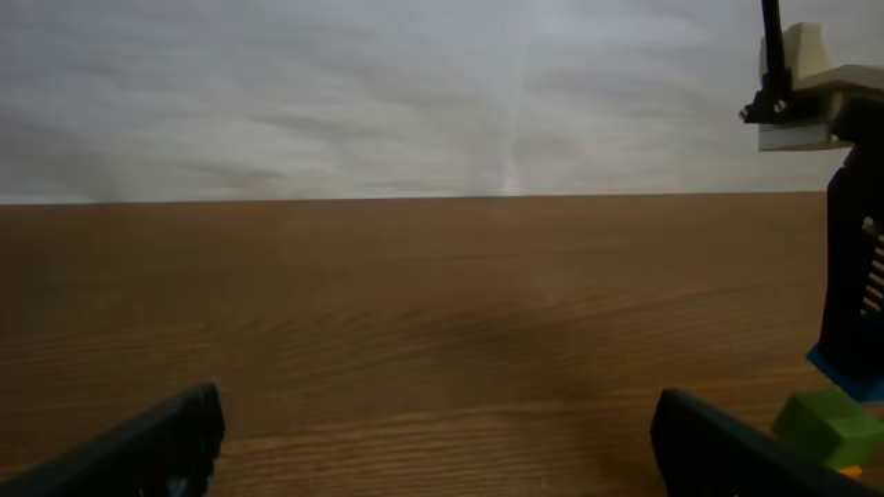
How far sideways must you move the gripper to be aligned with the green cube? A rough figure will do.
Roughly 19 cm right for the green cube.
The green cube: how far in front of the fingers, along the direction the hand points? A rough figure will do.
Estimated 10 cm.
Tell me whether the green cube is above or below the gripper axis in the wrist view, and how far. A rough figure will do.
Move 11 cm down.
